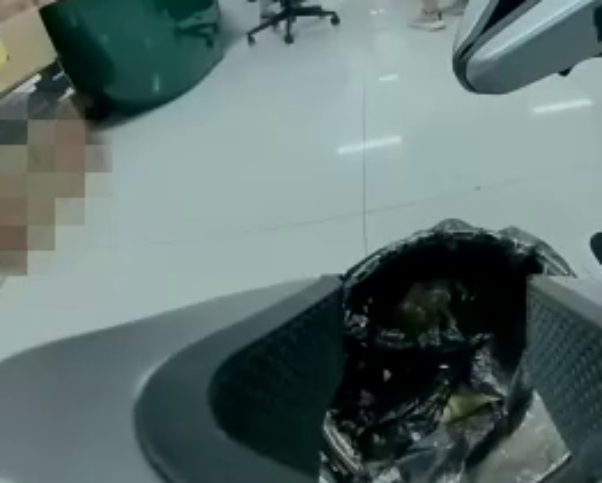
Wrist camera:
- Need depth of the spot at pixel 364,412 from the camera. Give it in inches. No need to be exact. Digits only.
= 13
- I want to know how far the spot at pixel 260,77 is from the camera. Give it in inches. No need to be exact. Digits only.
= 68
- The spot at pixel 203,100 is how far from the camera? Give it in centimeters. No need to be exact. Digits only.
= 174
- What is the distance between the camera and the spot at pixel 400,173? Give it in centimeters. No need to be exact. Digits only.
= 89
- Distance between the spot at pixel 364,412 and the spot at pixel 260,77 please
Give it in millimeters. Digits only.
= 1725
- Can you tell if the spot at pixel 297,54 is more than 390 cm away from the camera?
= no
